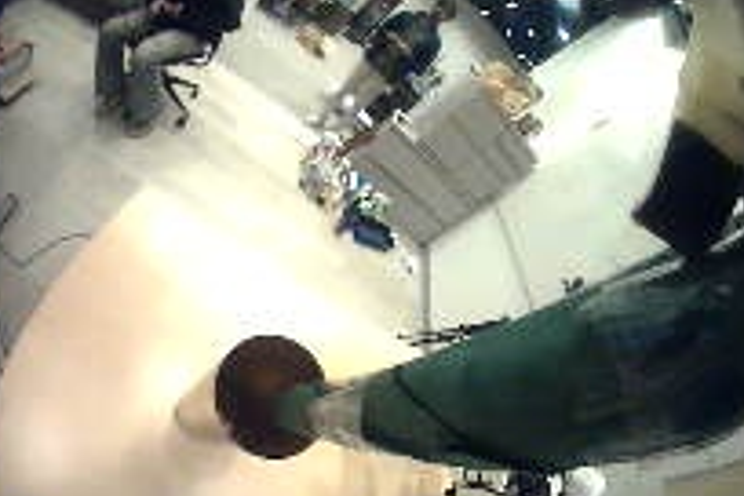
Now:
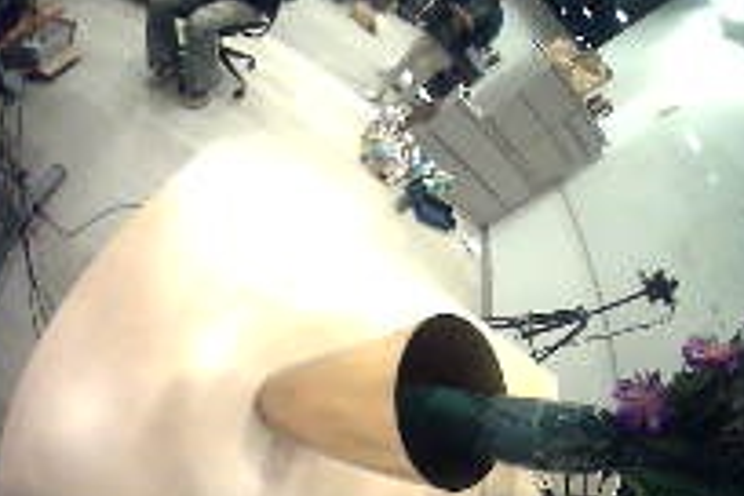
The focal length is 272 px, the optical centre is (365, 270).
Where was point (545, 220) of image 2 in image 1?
[480, 236]
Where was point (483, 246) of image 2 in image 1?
[422, 263]
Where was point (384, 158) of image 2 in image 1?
[321, 183]
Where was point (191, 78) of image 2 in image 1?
[135, 108]
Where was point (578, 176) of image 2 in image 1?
[510, 193]
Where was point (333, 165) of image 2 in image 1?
[272, 192]
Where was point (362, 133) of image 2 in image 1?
[302, 158]
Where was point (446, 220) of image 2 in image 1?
[385, 241]
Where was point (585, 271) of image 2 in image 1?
[517, 283]
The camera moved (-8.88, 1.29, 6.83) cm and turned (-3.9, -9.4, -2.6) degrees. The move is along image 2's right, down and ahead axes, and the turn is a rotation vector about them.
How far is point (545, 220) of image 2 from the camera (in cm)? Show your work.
Match in image 1: (480, 236)
Lens distortion: too large to triangulate
Estimated depth ≈ 163.6 cm
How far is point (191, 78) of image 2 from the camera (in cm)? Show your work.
Match in image 1: (135, 108)
Lens distortion: too large to triangulate
Estimated depth ≈ 102.4 cm
